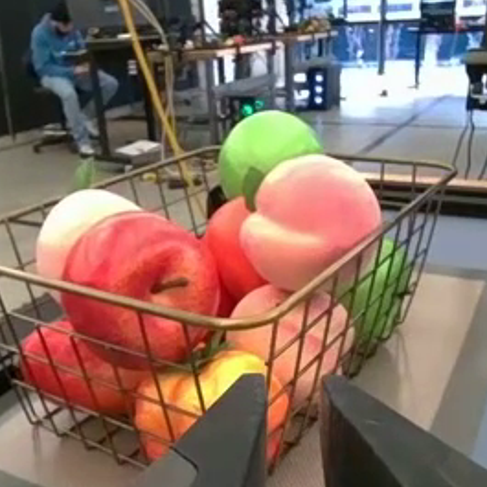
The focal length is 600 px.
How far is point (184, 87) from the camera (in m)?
4.696
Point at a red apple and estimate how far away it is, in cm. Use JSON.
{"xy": [241, 278], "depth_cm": 36.4}
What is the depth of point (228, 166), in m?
0.430
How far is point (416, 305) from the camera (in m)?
0.499
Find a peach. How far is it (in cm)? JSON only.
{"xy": [318, 210], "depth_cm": 31.2}
